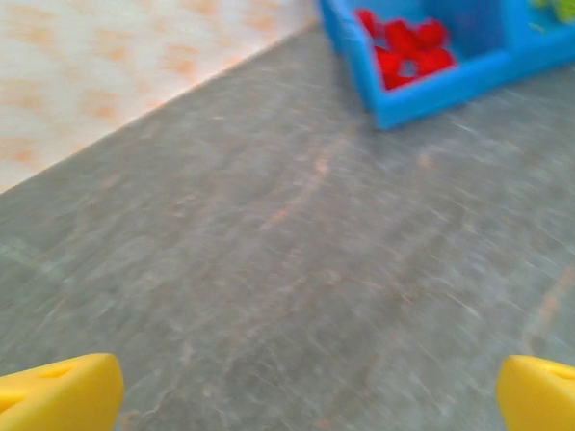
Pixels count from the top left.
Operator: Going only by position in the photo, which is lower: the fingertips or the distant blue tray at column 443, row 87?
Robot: In the photo, the fingertips appear lower than the distant blue tray at column 443, row 87.
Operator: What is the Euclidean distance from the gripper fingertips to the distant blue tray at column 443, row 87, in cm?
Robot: My estimate: 36.0 centimetres.
